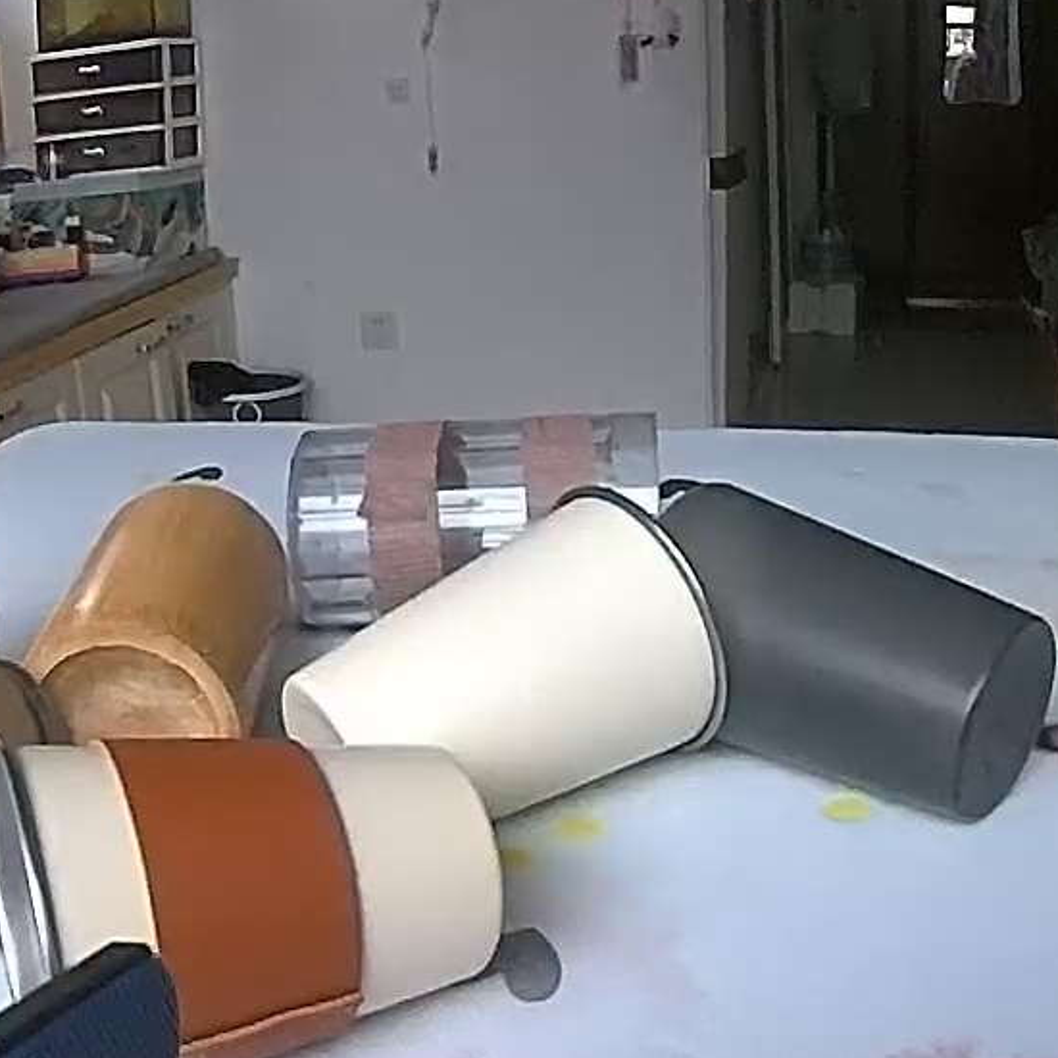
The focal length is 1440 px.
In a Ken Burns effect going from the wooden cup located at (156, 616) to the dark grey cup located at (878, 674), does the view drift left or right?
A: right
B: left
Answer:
A
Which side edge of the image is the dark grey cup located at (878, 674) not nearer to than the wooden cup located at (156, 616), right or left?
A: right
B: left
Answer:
B
